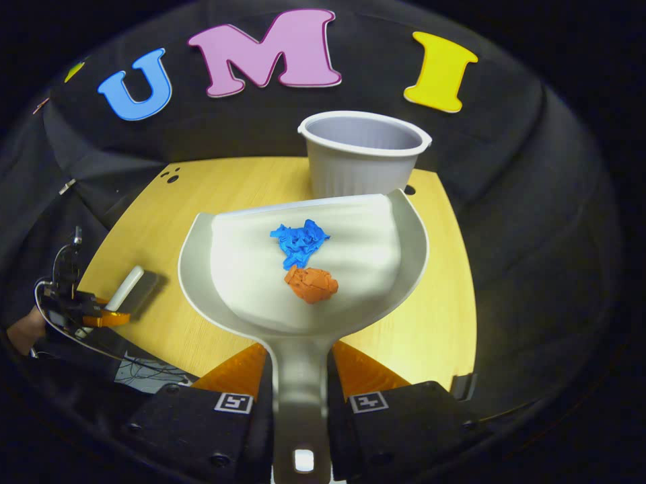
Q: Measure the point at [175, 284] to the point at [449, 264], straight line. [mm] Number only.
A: 392
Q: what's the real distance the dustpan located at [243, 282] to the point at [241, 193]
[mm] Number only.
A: 255
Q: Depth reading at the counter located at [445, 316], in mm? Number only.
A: 223
